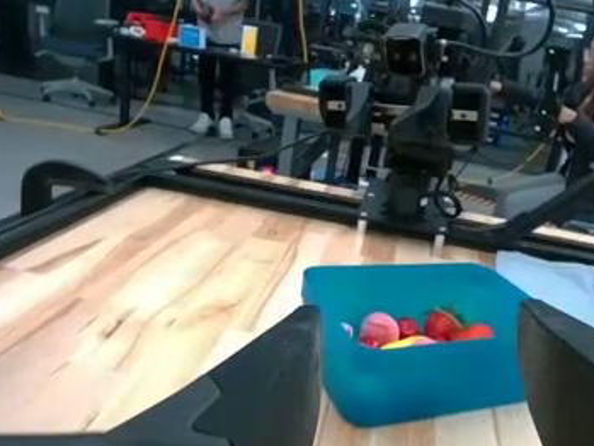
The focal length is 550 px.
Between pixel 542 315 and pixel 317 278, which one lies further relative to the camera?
pixel 317 278

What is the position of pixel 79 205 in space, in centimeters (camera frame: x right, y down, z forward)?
(-24.5, -2.0, 66.4)

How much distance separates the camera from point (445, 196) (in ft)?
2.499

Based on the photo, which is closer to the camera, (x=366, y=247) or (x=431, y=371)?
(x=431, y=371)

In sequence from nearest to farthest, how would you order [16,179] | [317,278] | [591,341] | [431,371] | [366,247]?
[591,341]
[431,371]
[317,278]
[366,247]
[16,179]

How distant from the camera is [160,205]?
738mm

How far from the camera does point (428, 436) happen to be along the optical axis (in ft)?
1.203

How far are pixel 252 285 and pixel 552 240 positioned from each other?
46.0 centimetres

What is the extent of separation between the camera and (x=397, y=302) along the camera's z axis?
48.1 centimetres

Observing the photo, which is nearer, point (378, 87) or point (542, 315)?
point (542, 315)

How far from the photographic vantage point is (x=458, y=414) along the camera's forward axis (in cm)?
39.1

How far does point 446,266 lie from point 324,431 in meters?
0.195

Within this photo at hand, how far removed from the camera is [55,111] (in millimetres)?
4629

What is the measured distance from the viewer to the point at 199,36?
3.800 meters

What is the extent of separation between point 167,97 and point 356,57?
3.973 meters

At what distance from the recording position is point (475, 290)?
489 mm

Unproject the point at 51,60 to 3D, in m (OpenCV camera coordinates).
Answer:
(-2.001, -1.344, 4.841)

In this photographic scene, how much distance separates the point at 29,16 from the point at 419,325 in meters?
5.169

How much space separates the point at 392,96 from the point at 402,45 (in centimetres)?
5.6

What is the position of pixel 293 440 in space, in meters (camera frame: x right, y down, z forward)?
(0.000, 0.032, 0.081)

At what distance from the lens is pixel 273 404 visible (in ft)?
0.231

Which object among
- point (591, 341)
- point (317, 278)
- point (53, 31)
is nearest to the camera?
point (591, 341)

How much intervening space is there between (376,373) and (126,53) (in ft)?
13.537
